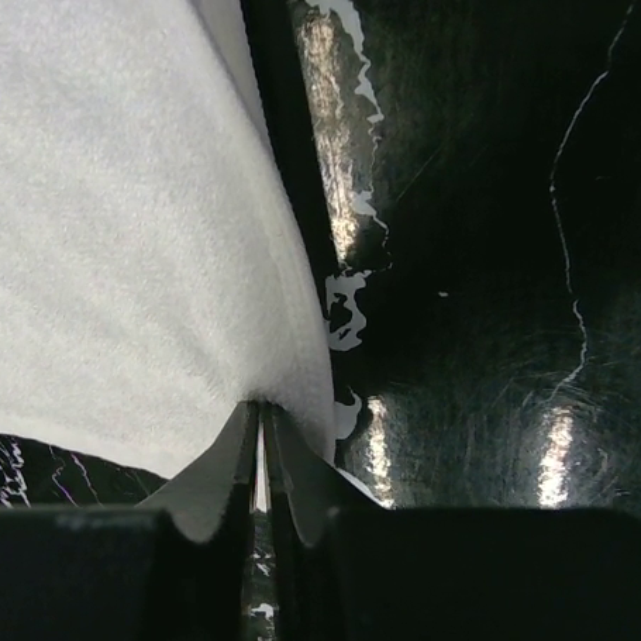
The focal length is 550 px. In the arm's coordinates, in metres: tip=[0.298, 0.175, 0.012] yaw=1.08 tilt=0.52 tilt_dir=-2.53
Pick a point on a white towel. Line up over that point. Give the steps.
White towel: pixel (58, 259)
Going straight down, the gripper lands at: (267, 405)
Gap right in the picture ≈ -0.055 m
Gap up in the picture ≈ 0.037 m
Picture right, in the arm's axes = (cos(yaw), sin(yaw)) = (cos(1.08), sin(1.08)) = (0.471, 0.882)
Picture up, in the arm's axes = (-sin(yaw), cos(yaw)) = (-0.882, 0.471)
Move = gap right * picture right + gap up * picture up = -0.055 * (0.471, 0.882) + 0.037 * (-0.882, 0.471) = (-0.059, -0.031) m
New position = tip + move = (0.298, 0.175) + (-0.059, -0.031) = (0.239, 0.144) m
Distance to move = sqrt((-0.059)^2 + (-0.031)^2) = 0.067 m
Lined up before moving (within 0.02 m)? 0.067 >= 0.02, so no
